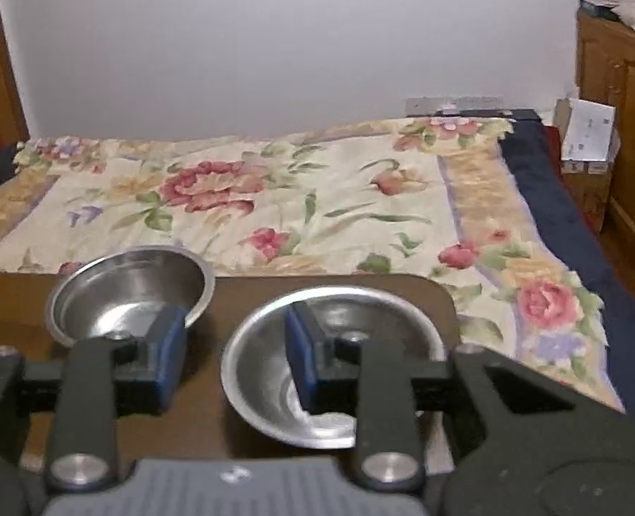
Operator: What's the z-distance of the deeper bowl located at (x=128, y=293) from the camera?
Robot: 42 centimetres
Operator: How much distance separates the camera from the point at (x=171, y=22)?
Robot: 198 centimetres
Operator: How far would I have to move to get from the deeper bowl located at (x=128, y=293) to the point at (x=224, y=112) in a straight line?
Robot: 190 centimetres
